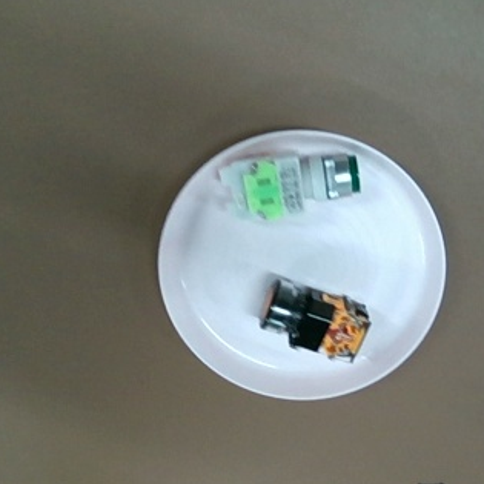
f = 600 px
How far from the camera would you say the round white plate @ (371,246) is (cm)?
I'd say 39.0 cm.
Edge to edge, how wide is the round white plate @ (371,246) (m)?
0.184 m wide.
